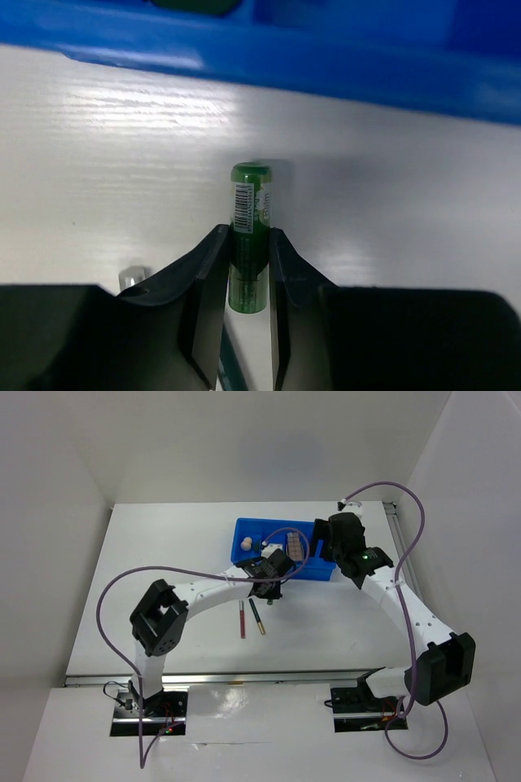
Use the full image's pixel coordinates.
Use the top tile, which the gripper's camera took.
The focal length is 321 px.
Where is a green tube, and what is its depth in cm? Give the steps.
Pixel: (251, 203)
Endpoints: (248, 313), (251, 162)
Size in pixels = √((251 - 248)² + (313 - 162)²) = 151 px
Physical size ≈ 6.7 cm
Distance = focal length × physical size / size in pixels = 321 × 6.7 / 151 = 14.2 cm
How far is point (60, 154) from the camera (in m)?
0.155
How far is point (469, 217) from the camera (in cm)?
16.1
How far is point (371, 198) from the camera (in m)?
0.159
